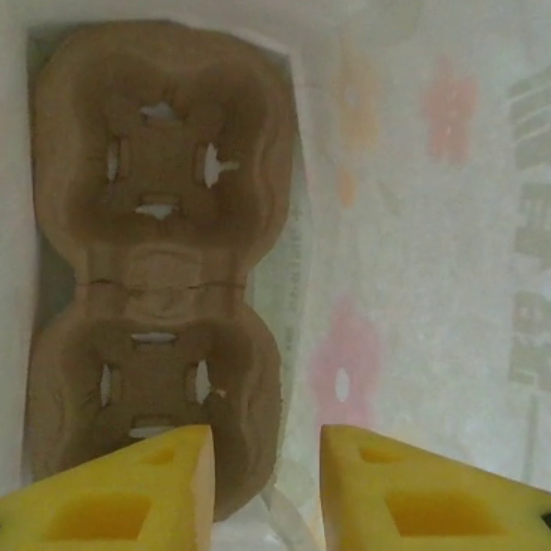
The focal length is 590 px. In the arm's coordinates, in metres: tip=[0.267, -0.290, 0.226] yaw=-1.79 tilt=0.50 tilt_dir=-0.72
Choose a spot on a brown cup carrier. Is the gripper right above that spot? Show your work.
Brown cup carrier: pixel (166, 121)
Where the gripper would land: (167, 312)
Error right in the picture ≈ 0.004 m
Error up in the picture ≈ 0.085 m
Picture right, in the arm's axes = (cos(yaw), sin(yaw)) = (cos(-1.79), sin(-1.79)) = (-0.217, -0.976)
Picture up, in the arm's axes = (-sin(yaw), cos(yaw)) = (0.976, -0.217)
Move = error right · picture right + error up · picture up = 0.004 · (-0.217, -0.976) + 0.085 · (0.976, -0.217) = (0.082, -0.022) m
Goal = tip + move = (0.267, -0.290) + (0.082, -0.022) = (0.349, -0.312) m
Length of the move = √(0.082² + (-0.022)²) = 0.085 m
Lined up (within 0.02 m)? 0.085 ≥ 0.02, so no
